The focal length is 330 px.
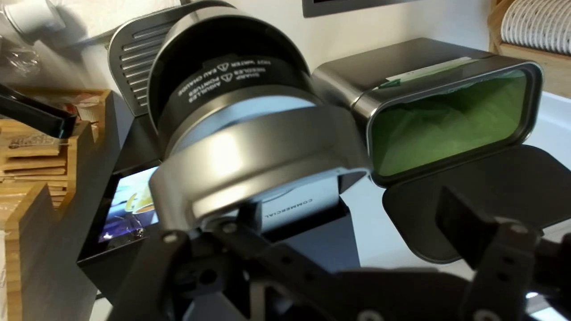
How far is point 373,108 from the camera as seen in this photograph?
0.38 meters

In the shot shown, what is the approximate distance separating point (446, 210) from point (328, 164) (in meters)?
0.06

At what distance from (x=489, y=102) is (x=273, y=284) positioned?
0.49 m

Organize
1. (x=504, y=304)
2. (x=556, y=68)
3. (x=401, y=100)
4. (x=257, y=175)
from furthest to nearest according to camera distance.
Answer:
(x=556, y=68) → (x=401, y=100) → (x=257, y=175) → (x=504, y=304)

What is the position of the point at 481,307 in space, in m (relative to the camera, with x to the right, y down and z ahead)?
(0.042, 0.032, 0.072)

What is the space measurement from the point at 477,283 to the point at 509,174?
0.40 metres

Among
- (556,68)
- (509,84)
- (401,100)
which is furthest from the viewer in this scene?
(556,68)

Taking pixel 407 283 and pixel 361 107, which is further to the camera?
pixel 361 107

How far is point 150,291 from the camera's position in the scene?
85 millimetres

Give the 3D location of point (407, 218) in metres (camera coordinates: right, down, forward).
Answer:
(0.140, 0.066, 0.382)

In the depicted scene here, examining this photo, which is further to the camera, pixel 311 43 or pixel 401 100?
pixel 311 43

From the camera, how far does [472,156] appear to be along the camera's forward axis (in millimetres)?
430

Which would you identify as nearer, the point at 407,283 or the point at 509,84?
the point at 407,283

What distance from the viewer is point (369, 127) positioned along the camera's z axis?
37.9 cm

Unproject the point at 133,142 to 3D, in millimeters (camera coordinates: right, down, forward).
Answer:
(-177, -22, 375)

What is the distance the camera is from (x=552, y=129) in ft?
2.31

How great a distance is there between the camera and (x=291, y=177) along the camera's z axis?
0.12m

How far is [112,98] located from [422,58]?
0.45 m

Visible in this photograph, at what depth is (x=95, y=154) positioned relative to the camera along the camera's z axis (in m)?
0.37

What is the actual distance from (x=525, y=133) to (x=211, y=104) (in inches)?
17.72

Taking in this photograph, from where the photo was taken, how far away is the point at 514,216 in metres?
0.36

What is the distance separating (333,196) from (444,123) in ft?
1.06

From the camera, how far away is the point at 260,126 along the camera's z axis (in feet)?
0.43
